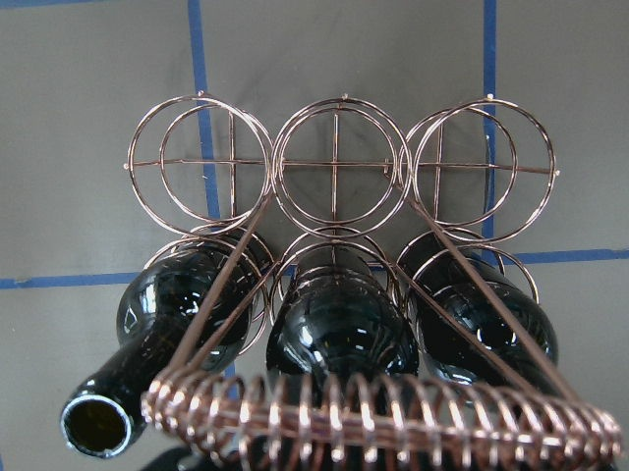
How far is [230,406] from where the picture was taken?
9.2 centimetres

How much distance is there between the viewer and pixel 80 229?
1.315 feet

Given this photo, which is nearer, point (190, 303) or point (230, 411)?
point (230, 411)

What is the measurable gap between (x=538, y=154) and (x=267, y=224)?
23.6 cm

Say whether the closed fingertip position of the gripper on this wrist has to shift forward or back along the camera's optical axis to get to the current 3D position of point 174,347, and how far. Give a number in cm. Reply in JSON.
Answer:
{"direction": "forward", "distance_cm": 3.6}

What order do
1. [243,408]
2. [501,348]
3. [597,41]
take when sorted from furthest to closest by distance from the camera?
[597,41]
[501,348]
[243,408]

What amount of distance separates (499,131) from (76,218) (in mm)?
371

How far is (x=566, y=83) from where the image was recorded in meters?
0.368

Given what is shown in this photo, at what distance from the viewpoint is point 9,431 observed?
444 millimetres

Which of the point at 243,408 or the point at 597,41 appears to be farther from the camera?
the point at 597,41

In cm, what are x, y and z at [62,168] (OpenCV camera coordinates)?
(-22.2, -5.5, 39.0)

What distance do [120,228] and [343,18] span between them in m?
0.259

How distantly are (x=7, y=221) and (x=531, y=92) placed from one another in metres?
0.463

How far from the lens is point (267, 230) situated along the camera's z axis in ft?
1.298

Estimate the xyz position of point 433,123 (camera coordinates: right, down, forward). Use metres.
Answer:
(0.093, -0.090, 0.374)

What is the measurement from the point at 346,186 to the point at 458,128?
0.105m

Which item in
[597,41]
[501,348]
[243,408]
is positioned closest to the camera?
[243,408]

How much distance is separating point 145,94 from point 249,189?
11.5 cm

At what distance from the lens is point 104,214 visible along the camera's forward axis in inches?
15.65

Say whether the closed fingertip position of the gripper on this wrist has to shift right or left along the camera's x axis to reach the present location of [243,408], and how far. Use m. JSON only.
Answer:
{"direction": "left", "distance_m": 0.026}

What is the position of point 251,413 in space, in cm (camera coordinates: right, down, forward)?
(-1.4, 3.7, 9.2)

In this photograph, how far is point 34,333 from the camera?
1.385 feet

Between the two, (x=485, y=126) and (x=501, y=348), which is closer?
(x=501, y=348)

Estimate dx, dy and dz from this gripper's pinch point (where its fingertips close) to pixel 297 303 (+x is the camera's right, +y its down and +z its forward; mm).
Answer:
(-22, -26, 58)

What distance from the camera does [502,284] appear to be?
0.850 ft

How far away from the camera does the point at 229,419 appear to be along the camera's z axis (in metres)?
0.091

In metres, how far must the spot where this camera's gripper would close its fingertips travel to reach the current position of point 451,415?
0.054
